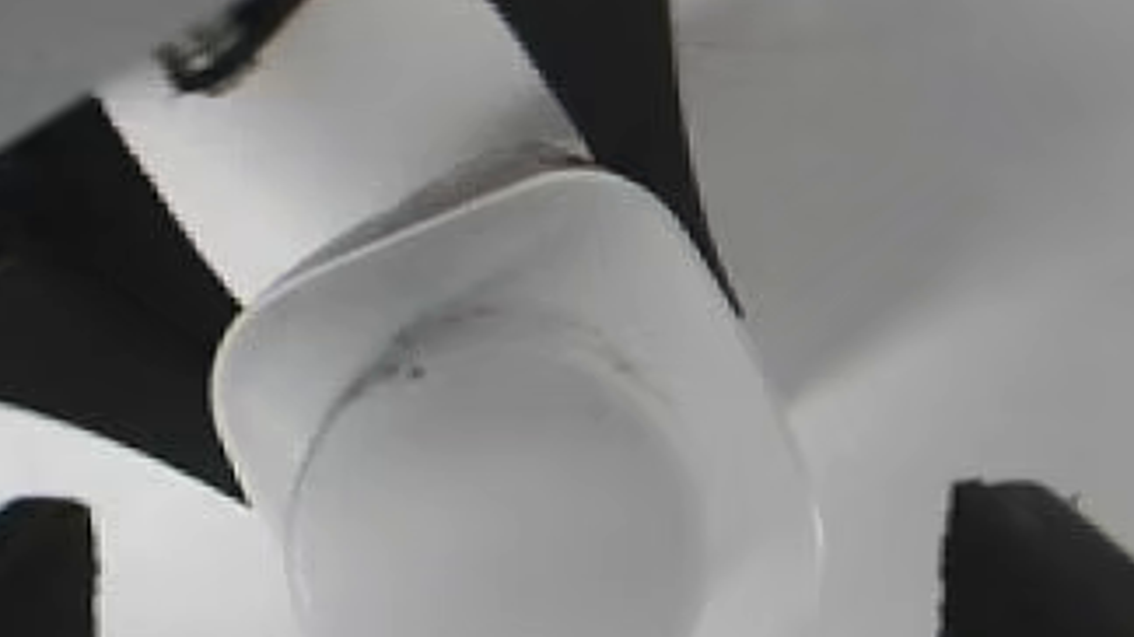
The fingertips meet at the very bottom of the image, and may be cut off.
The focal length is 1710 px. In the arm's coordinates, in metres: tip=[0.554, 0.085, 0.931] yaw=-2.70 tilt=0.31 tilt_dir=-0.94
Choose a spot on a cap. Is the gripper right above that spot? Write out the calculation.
Cap: pixel (488, 551)
Spot straight below the gripper: (545, 486)
Gap right in the picture ≈ -0.005 m
Gap up in the picture ≈ -0.006 m
Picture right, in the arm's axes = (cos(yaw), sin(yaw)) = (cos(-2.70), sin(-2.70)) = (-0.904, -0.427)
Picture up, in the arm's axes = (-sin(yaw), cos(yaw)) = (0.427, -0.904)
Move = gap right × picture right + gap up × picture up = -0.005 × (-0.904, -0.427) + (-0.006) × (0.427, -0.904) = (0.002, 0.008) m
Target = tip + move = (0.554, 0.085) + (0.002, 0.008) = (0.556, 0.093) m
Length of the move = √(0.002² + 0.008²) = 0.008 m
Lined up (within 0.02 m)? 0.008 < 0.02, so yes
